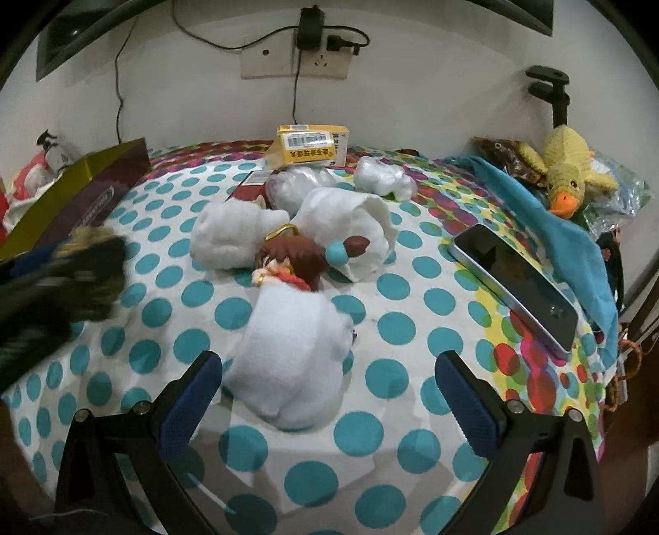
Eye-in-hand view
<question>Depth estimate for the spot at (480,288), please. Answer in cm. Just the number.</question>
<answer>18.1</answer>
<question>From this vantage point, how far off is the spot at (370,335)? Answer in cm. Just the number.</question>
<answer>14.8</answer>
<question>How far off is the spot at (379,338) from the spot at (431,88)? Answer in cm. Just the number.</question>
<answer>39.7</answer>
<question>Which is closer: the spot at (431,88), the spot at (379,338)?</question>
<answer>spot at (379,338)</answer>
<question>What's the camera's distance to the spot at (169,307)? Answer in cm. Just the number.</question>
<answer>14.8</answer>
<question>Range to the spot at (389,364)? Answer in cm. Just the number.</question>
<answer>13.6</answer>
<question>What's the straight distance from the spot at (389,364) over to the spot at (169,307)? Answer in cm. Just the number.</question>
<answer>14.6</answer>
